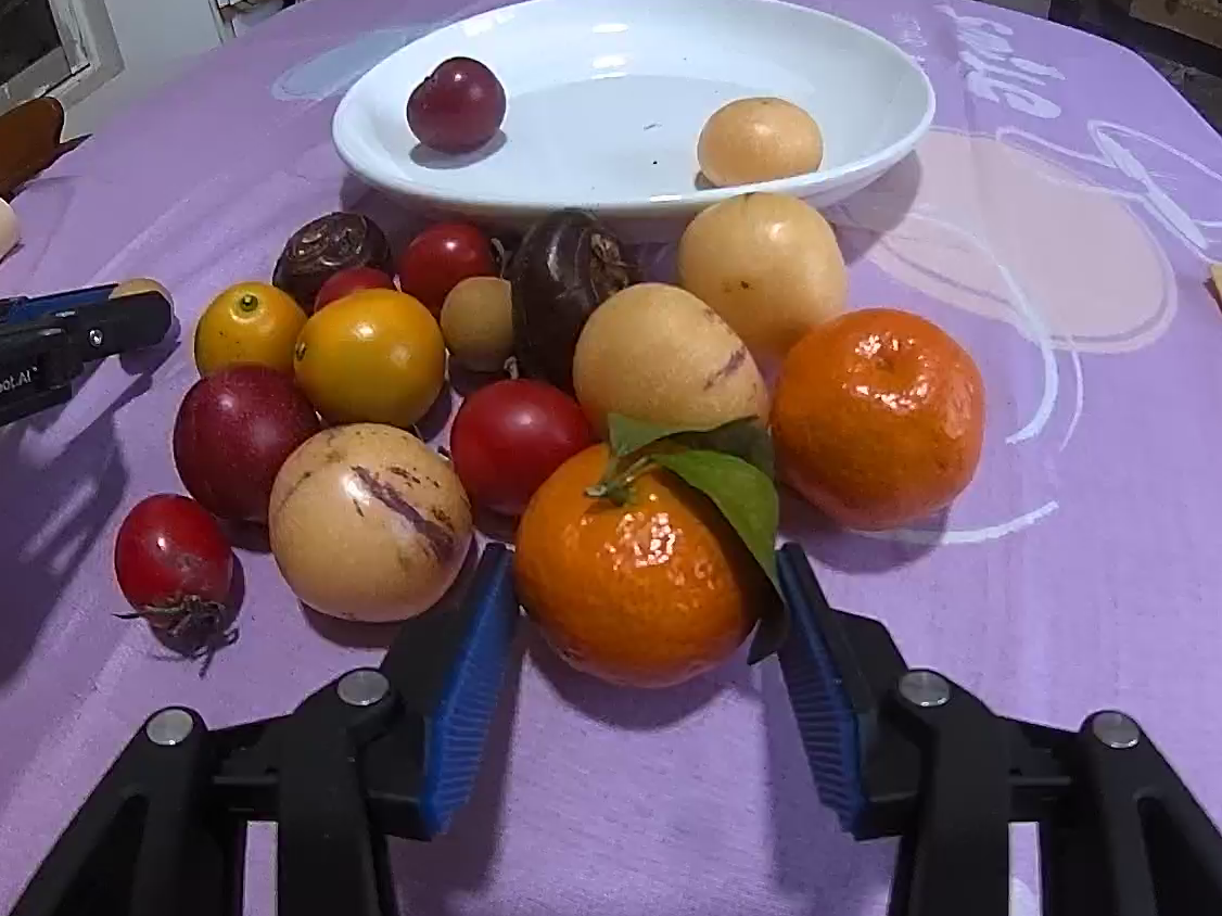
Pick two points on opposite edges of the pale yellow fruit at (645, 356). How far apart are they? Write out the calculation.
Real size: about 3.6 cm
Endpoints: (574, 360), (749, 352)
Size in the image = sqrt((749 - 574)^2 + (360 - 352)^2) = 175 px
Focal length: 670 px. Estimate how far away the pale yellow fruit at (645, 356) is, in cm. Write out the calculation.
Distance from the camera = focal length * real size / size in the image = 670 * 3.6 / 175 = 13.8 cm
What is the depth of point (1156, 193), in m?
0.26
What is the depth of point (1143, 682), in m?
0.11
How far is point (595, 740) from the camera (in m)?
0.12
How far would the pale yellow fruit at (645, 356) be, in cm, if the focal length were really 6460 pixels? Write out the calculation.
Distance from the camera = focal length * real size / size in the image = 6460 * 3.6 / 175 = 132.9 cm
